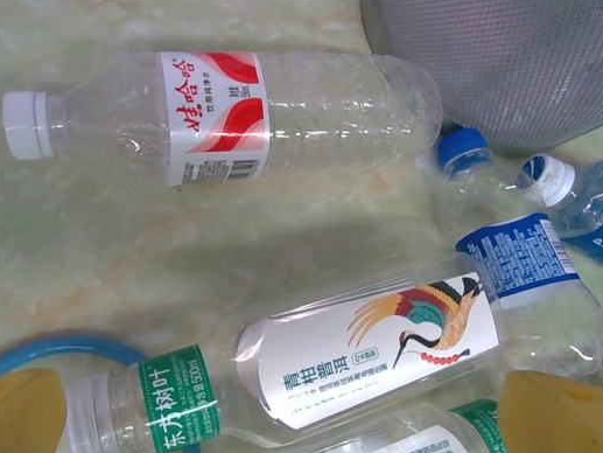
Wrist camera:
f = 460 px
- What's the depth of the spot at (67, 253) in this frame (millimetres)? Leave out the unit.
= 230
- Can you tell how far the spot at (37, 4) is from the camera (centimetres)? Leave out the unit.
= 26.2
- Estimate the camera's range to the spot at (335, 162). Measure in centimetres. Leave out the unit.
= 25.6
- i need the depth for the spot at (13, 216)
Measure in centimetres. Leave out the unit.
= 22.6
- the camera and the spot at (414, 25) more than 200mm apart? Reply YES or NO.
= YES
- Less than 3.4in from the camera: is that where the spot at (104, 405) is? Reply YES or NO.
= NO
